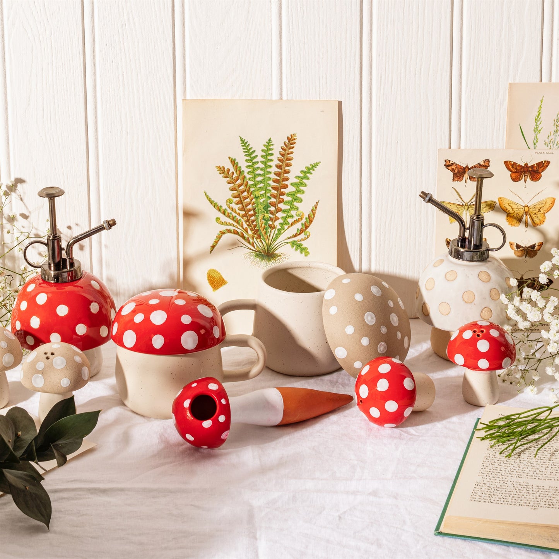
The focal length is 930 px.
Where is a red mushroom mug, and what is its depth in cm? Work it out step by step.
Position in the image: (171, 348)
Endpoints: (117, 361), (257, 339)
Size in the image = √((257 - 117)² + (361 - 339)²) = 142 px
True size ≈ 12.8 cm
Distance from the camera = focal length × true size / size in the image = 930 × 12.8 / 142 = 83.8 cm
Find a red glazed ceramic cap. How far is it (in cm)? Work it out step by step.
Position in the image: (168, 322)
Endpoints: (113, 323), (222, 322)
Size in the image = √((222 - 113)² + (323 - 322)²) = 109 px
True size ≈ 9.8 cm
Distance from the camera = focal length × true size / size in the image = 930 × 9.8 / 109 = 83.6 cm
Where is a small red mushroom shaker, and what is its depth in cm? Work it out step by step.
Position in the image: (481, 359)
Endpoints: (481, 320), (481, 405)
Size in the image = 405 - 320 = 85 px
True size ≈ 7.7 cm
Distance from the camera = focal length × true size / size in the image = 930 × 7.7 / 85 = 84.2 cm
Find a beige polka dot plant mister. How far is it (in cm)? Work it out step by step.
Position in the image: (464, 276)
Endpoints: (447, 358), (484, 169)
Size in the image = √((484 - 447)² + (358 - 169)²) = 193 px
True size ≈ 19.1 cm
Distance from the camera = focal length × true size / size in the image = 930 × 19.1 / 193 = 92.0 cm
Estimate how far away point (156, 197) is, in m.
1.001
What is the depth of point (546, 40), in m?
0.982
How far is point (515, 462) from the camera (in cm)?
76.4
